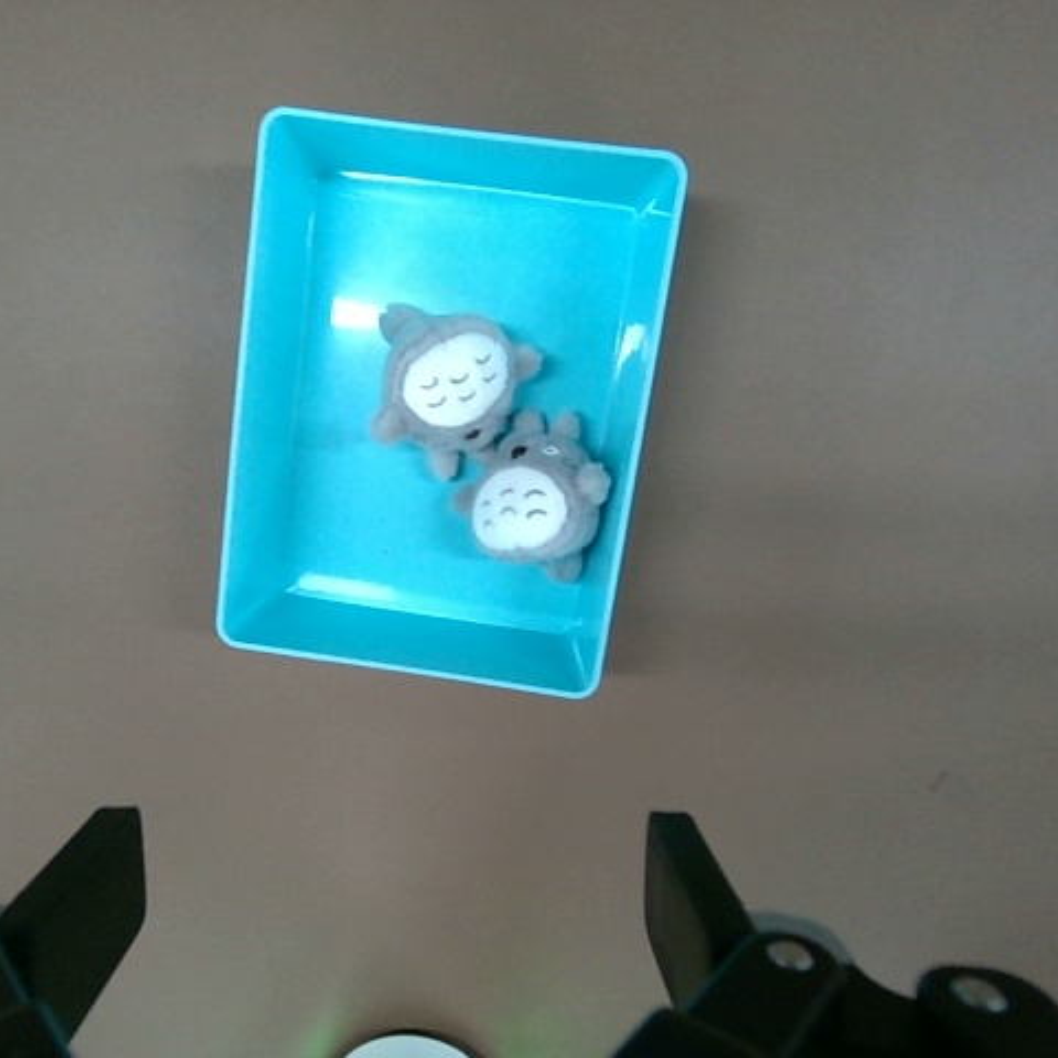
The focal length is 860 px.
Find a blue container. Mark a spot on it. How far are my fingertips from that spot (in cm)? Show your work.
Where the fingertips would meet: pixel (394, 861), depth ≈ 16.4 cm
Blue container: pixel (247, 441), depth ≈ 54.0 cm
Ahead = object depth − fingertip depth = 54.0 − 16.4 = 37.6 cm
Right of the fingertips ≈ -11.6 cm
Down from the fingertips ≈ -12.3 cm
Distance = √(ahead² + right² + down²) = √(37.6² + (-11.6)² + (-12.3)²) = 41.2 cm
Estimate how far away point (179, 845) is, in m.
0.68
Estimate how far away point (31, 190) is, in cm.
59.0
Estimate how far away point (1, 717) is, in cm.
66.5
